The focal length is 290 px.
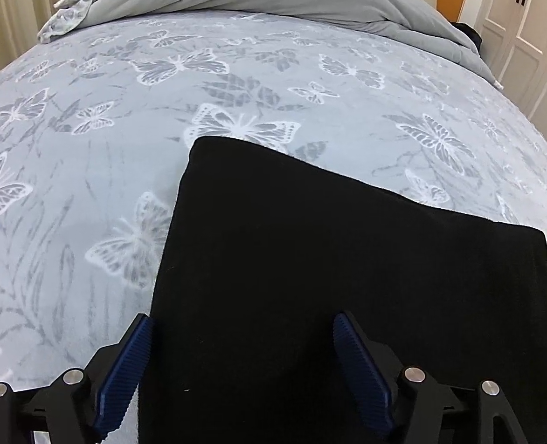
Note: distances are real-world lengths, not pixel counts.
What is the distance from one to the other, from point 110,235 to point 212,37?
501 millimetres

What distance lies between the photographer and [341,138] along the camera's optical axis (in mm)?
293

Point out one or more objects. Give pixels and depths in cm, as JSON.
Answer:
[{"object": "butterfly-print bed cover", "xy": [57, 140], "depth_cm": 23.9}, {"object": "black pants", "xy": [337, 294], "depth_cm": 14.7}]

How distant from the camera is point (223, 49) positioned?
0.442 meters

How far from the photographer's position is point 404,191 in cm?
25.5

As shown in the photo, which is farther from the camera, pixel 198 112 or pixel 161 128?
pixel 198 112

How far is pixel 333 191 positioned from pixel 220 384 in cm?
13.9

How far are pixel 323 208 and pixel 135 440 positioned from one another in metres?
0.175

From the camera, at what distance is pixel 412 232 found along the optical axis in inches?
7.35

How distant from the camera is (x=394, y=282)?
0.160 metres

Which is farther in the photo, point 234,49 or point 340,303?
point 234,49

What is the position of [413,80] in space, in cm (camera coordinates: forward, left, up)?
(50.8, -30.1, 30.2)

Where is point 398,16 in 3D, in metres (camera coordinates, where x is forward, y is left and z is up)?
(0.764, -0.461, 0.734)

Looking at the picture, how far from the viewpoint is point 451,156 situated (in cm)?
32.3

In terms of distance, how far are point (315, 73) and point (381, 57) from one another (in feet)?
0.989

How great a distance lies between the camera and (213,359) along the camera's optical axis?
11.5 cm

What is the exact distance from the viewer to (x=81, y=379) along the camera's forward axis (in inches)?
2.35

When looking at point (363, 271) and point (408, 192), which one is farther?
point (408, 192)
